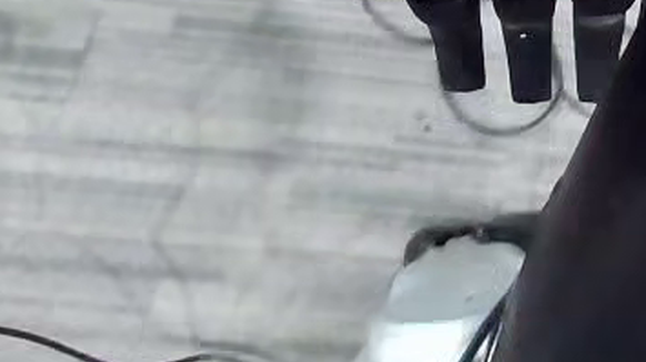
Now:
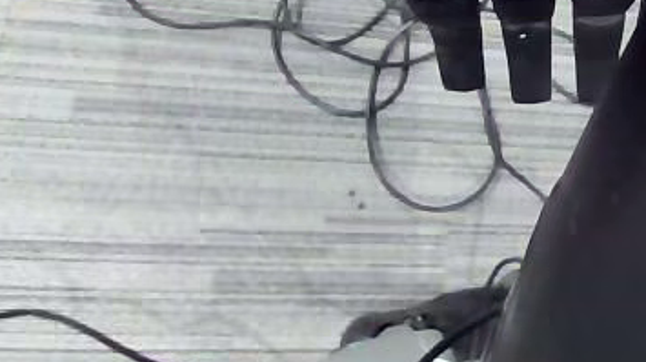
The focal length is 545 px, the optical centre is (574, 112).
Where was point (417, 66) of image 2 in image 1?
hidden
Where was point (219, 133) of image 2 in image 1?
[300, 53]
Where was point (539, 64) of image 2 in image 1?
on the gripper
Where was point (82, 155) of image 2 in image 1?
[180, 67]
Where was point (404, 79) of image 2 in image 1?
hidden
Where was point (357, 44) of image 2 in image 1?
out of view
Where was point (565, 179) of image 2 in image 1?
on the gripper
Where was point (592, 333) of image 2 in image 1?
on the gripper
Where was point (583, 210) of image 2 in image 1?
on the gripper
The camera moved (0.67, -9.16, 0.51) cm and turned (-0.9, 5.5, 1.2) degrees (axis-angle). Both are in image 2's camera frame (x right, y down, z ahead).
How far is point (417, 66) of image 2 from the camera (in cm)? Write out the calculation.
In image 1: hidden, so can't triangulate
Estimated depth: about 66.2 cm
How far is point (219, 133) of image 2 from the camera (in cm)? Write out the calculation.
In image 1: (300, 53)
Lens distortion: small
With the camera's turn undone = (300, 53) rotated by (0.9, -5.5, -1.2) degrees = (229, 47)
Parallax in y = 47 - 133 = -86 px
Pixels from centre = 47 - 112 = -65 px
Depth = (focal length * move down - pixels from centre * move ahead) / parallax = (545 * (-9.16) - (-65) * 0.51) / (-86) = (-4992.2 - (-33.15)) / (-86) = -4959.05 / (-86) = 57.7 cm
